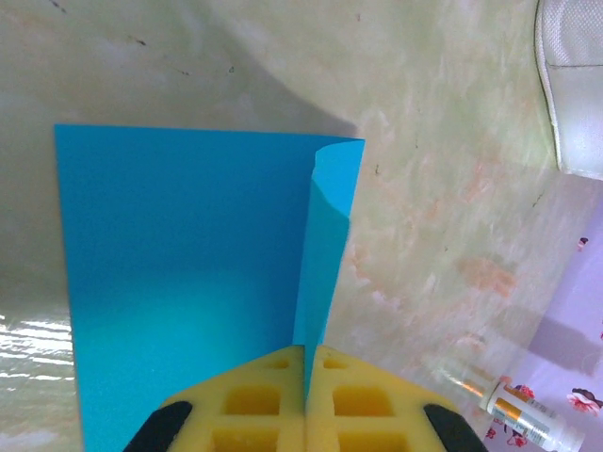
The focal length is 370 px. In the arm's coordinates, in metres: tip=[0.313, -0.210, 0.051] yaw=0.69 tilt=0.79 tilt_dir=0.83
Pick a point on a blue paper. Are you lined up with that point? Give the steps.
Blue paper: pixel (187, 235)
Where the gripper would land if it went straight down: (229, 288)
Error right in the image ≈ -0.012 m
Error up in the image ≈ 0.022 m
Image right, in the arm's axes = (cos(yaw), sin(yaw)) = (cos(0.69), sin(0.69)) = (0.771, 0.637)
Image up, in the arm's axes = (-sin(yaw), cos(yaw)) = (-0.637, 0.771)
Move = error right · image right + error up · image up = -0.012 · (0.771, 0.637) + 0.022 · (-0.637, 0.771) = (-0.023, 0.009) m
New position = tip + move = (0.313, -0.210) + (-0.023, 0.009) = (0.290, -0.201) m
Distance to move = √((-0.023)² + 0.009²) = 0.025 m
Lined up (within 0.02 m)? 0.025 ≥ 0.02, so no
